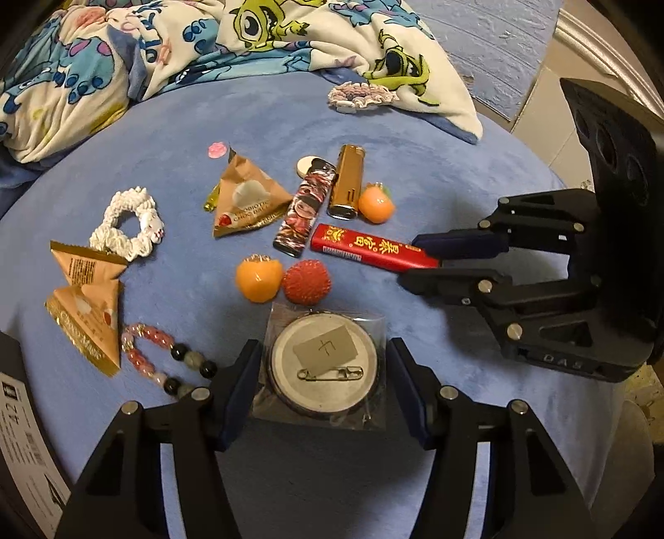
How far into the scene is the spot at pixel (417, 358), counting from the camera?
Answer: about 4.9 inches
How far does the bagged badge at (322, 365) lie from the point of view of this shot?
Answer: about 4.3 inches
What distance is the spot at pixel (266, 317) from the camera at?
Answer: about 5.1 inches
